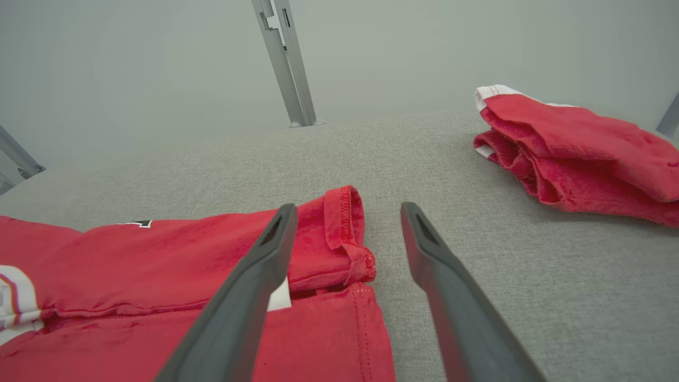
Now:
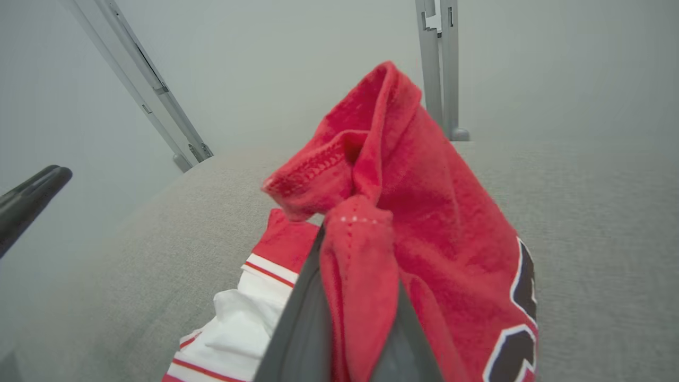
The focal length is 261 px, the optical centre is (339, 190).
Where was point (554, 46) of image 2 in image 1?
[373, 44]
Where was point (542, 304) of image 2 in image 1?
hidden
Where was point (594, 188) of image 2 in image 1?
[383, 145]
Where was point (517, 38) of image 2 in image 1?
[344, 38]
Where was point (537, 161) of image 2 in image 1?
[349, 132]
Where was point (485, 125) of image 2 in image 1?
[337, 116]
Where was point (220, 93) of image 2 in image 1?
[53, 103]
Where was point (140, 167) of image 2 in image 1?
out of view
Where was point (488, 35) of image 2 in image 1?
[321, 35]
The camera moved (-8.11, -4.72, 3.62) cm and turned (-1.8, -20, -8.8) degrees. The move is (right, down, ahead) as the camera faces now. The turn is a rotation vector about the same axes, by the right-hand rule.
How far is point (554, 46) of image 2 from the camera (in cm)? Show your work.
Same point in image 1: (373, 44)
Lens distortion: too large to triangulate
Depth by eye ≈ 46.3 cm
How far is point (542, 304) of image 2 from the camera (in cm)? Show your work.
Same point in image 1: hidden, so can't triangulate
Depth by eye ≈ 18.3 cm
